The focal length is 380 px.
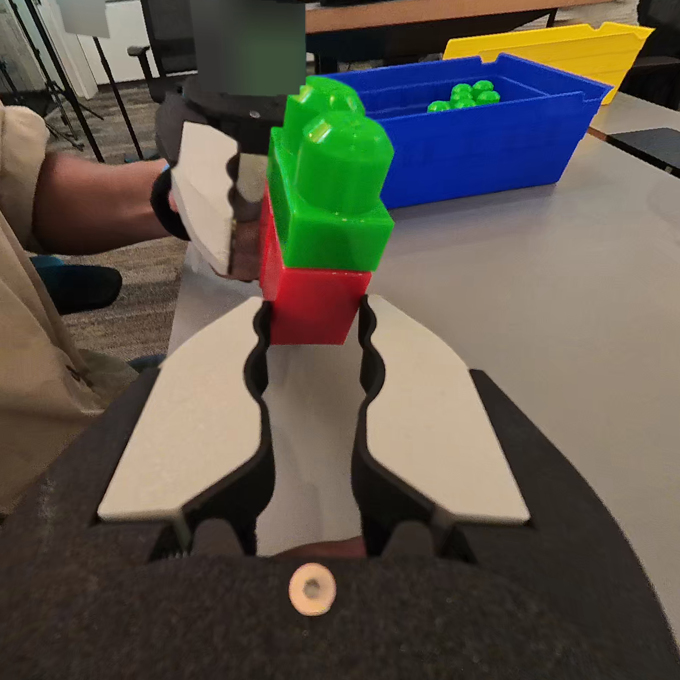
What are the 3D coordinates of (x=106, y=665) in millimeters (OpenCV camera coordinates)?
(-27, 37, 42)

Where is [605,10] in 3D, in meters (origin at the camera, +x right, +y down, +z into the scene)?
(0.637, -0.803, 0.930)

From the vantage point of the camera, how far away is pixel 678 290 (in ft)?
1.08

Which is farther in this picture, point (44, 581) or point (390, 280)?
point (390, 280)

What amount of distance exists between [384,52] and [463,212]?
505mm

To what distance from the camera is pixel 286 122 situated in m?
0.13

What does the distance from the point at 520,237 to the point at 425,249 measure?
3.93 inches

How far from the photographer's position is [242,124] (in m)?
0.20

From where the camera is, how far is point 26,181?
309 mm

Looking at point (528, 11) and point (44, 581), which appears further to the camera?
point (528, 11)

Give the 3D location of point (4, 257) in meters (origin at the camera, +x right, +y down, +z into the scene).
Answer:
(-0.234, -0.058, 0.245)

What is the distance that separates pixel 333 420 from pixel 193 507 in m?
0.19

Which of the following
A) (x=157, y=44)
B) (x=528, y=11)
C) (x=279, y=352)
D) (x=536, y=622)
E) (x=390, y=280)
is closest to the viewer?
(x=536, y=622)

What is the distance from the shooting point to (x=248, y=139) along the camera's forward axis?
0.681 feet

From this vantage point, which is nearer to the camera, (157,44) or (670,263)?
(670,263)

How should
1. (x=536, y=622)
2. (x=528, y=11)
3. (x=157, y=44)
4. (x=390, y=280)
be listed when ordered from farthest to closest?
1. (x=157, y=44)
2. (x=528, y=11)
3. (x=390, y=280)
4. (x=536, y=622)

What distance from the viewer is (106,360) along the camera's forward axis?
0.45 metres

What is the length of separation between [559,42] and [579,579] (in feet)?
2.48

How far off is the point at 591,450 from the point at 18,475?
0.35 m

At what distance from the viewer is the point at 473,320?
1.019ft

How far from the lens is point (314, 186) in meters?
0.10

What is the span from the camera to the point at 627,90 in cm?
113.0

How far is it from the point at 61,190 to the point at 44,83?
463.2 centimetres
